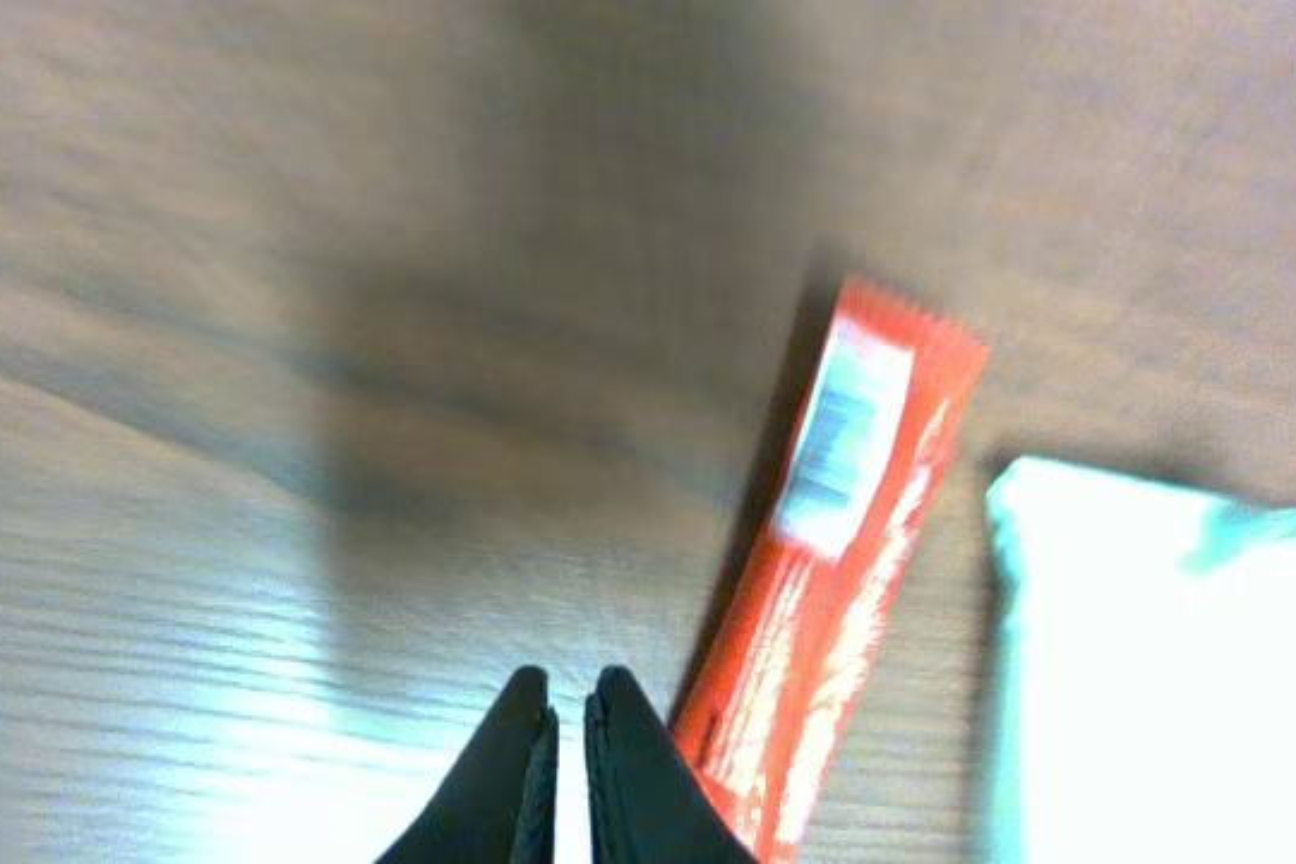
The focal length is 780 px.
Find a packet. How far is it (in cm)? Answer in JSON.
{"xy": [759, 728], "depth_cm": 13.7}
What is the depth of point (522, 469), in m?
0.13
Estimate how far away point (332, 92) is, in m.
0.13
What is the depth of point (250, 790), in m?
0.13
